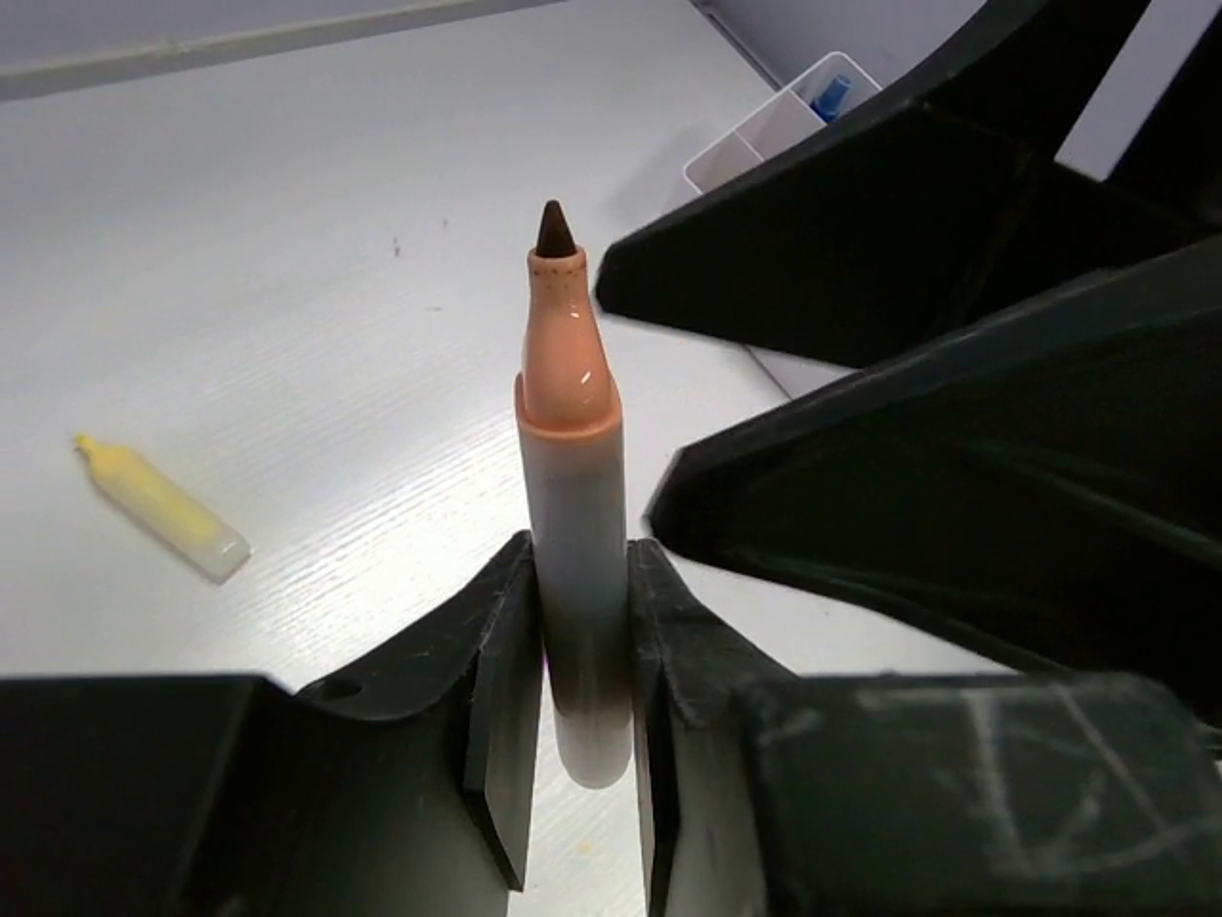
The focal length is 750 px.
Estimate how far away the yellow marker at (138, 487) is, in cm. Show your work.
Actual size ≈ 10.4 cm
Endpoints: (75, 437), (237, 566)
Apparent size = √((237 − 75)² + (566 − 437)²) = 207 px
Depth = focal length × actual size / apparent size = 750 × 10.4 / 207 = 37.7 cm
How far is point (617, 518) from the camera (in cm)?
10.8
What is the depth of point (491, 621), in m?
0.098
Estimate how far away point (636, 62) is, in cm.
68.6
